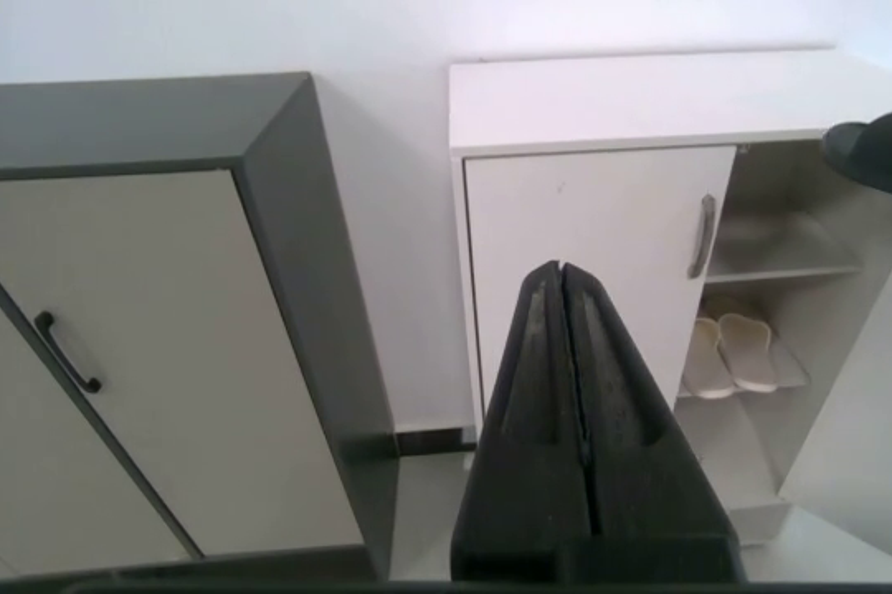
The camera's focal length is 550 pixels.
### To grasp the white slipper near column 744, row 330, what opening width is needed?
Around 64mm.

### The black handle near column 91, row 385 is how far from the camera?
Around 498mm.

